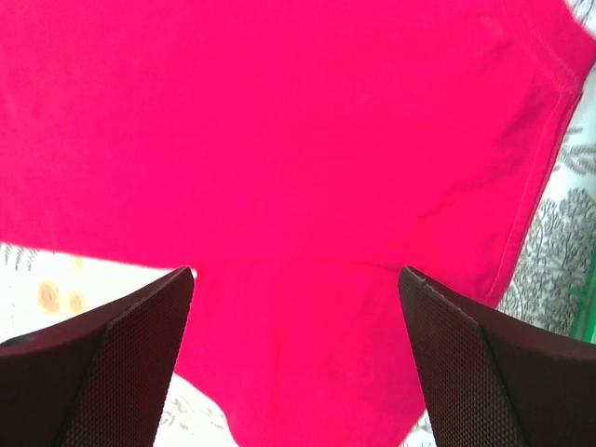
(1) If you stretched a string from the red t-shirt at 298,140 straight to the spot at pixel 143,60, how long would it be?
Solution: 16.1 centimetres
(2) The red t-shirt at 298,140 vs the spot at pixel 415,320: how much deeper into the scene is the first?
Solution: 12.7 centimetres
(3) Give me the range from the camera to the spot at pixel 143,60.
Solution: 30.5 centimetres
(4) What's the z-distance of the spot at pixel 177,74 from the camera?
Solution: 29.2 centimetres
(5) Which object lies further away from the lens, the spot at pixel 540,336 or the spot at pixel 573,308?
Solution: the spot at pixel 573,308
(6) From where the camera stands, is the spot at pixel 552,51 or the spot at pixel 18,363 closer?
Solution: the spot at pixel 18,363
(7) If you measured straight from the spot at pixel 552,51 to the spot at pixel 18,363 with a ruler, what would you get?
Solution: 25.6 centimetres
